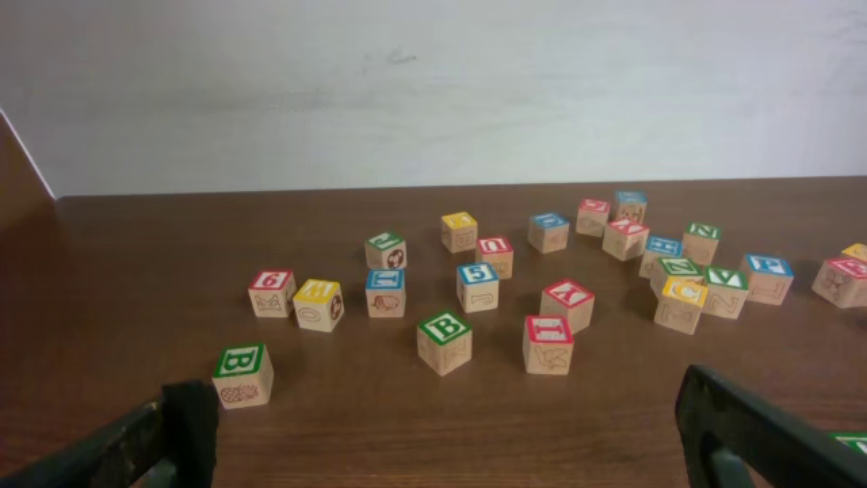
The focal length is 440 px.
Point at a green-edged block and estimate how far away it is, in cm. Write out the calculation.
Position in the image: (443, 327)
Opposite edges: (428, 336), (459, 318)
Apparent span = √((459 - 428)² + (336 - 318)²) = 36 px
True span ≈ 2.7 cm
Depth = focal length · true span / apparent span = 440 · 2.7 / 36 = 33.0 cm
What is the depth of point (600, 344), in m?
0.347
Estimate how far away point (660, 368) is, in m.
0.324
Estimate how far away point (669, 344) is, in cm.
34.4
